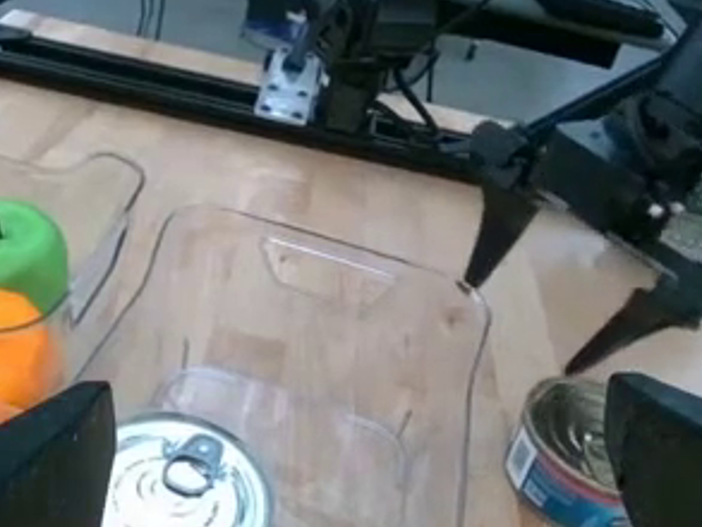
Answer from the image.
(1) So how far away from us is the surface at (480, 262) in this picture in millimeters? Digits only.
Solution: 484
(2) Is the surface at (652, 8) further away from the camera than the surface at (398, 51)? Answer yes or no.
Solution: Yes.
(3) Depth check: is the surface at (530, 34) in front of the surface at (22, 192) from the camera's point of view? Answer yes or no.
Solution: No.
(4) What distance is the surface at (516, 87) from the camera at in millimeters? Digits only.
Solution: 3163
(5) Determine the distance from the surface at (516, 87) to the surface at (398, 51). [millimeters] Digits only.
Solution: 2609
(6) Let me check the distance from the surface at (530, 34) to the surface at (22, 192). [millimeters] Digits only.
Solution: 826
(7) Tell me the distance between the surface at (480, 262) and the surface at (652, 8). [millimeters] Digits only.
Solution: 723
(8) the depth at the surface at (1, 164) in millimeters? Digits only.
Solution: 443
